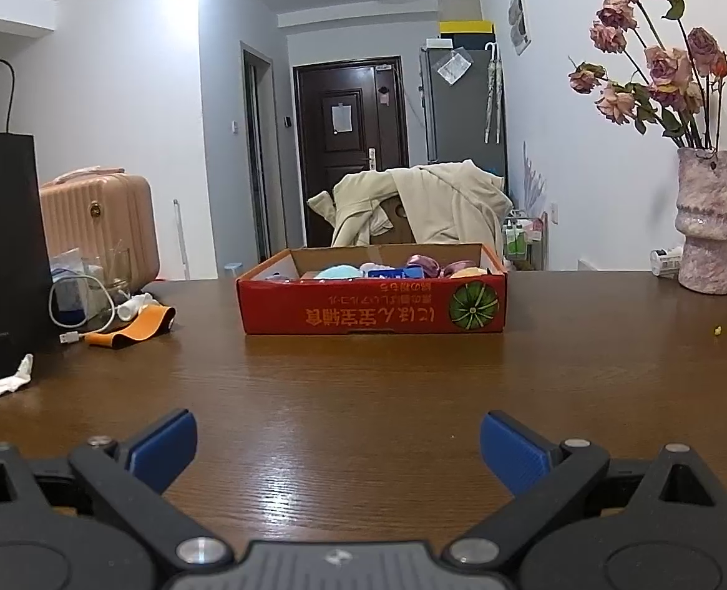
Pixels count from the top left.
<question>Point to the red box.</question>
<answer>(x=373, y=314)</answer>
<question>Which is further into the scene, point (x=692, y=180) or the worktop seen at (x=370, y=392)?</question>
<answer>point (x=692, y=180)</answer>
